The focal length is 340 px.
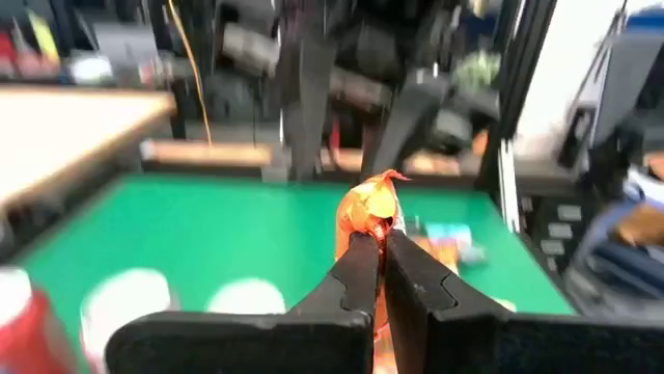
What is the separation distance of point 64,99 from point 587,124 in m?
3.327

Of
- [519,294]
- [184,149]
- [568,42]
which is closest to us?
[519,294]

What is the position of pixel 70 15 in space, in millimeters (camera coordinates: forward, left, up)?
(2838, 2263, 1495)

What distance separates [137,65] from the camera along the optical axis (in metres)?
1.988

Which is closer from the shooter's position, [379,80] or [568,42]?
[379,80]

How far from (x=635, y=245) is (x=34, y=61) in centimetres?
286.6

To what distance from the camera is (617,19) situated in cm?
262.4

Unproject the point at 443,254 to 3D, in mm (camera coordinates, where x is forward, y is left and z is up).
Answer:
(466, -151, -88)

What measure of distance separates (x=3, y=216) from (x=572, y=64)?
12.000ft

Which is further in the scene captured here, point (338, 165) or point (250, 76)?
point (338, 165)

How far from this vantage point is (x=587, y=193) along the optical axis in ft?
2.150

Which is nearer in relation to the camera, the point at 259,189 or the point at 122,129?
the point at 259,189

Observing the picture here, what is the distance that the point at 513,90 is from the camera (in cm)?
56.7

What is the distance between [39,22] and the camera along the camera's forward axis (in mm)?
2020

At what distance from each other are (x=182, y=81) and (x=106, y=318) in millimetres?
2047

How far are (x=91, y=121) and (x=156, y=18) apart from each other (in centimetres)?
260.3

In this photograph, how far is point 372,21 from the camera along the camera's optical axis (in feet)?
0.638

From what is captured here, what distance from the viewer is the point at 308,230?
1.762 feet

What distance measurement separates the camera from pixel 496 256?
0.505m

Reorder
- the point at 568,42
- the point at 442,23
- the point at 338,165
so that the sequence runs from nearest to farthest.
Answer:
the point at 442,23 → the point at 338,165 → the point at 568,42

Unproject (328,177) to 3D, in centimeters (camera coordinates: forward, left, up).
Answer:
(67.0, 1.3, 2.6)

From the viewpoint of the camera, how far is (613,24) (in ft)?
8.696

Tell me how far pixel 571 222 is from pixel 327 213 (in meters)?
0.502
